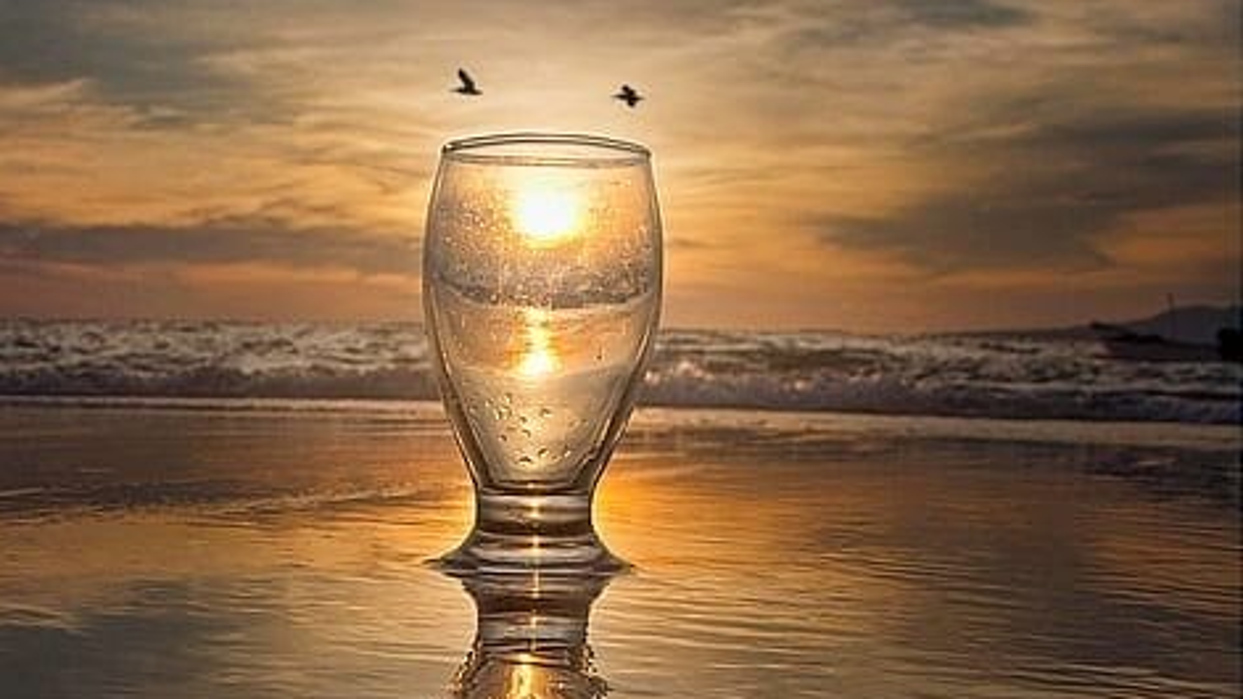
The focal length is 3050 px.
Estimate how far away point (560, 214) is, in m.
1.07
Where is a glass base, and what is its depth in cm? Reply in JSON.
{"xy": [531, 539], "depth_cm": 112.6}
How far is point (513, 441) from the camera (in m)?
1.10
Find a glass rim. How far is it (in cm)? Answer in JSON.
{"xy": [544, 149], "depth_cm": 107.7}
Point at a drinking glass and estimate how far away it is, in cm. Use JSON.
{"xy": [539, 331], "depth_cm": 107.0}
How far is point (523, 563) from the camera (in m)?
1.12
